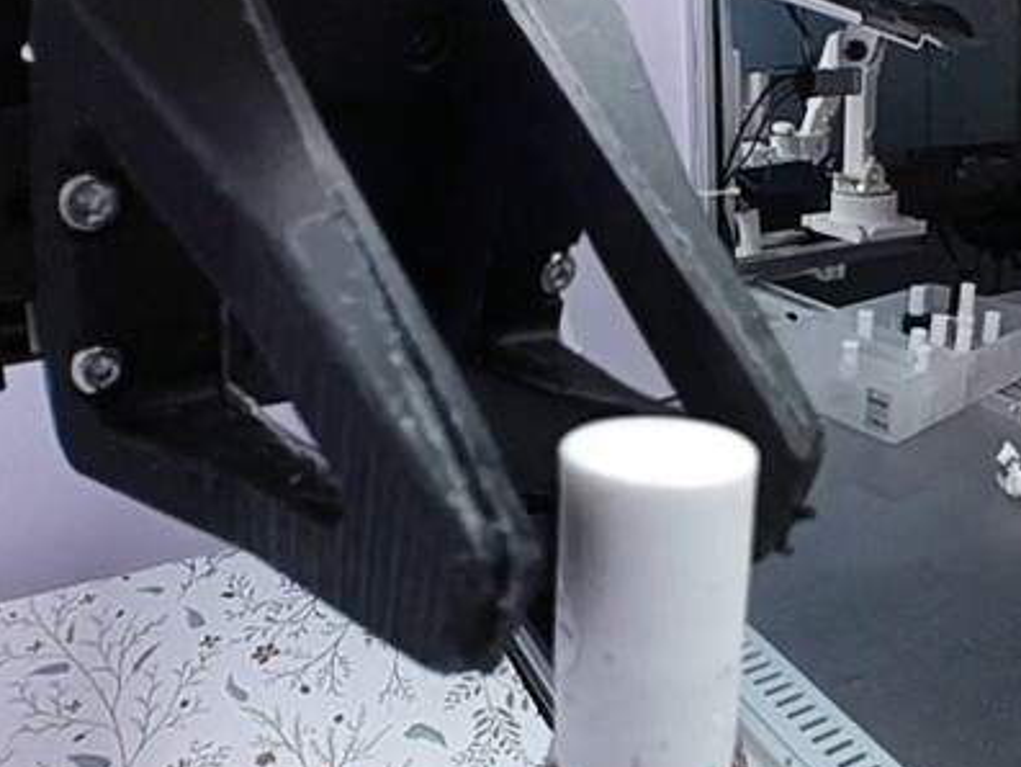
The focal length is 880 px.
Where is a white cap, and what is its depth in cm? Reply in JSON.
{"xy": [654, 487], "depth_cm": 6.1}
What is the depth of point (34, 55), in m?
0.08
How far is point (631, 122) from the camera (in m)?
0.10
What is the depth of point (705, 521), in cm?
6.3
